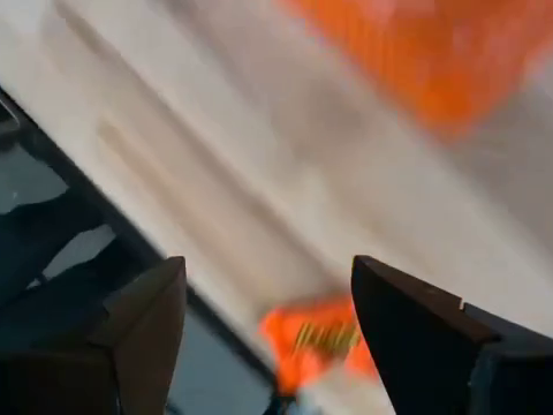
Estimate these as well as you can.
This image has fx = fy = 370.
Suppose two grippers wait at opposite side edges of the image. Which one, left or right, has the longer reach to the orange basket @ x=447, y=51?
Left
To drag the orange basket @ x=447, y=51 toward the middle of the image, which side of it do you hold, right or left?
Left
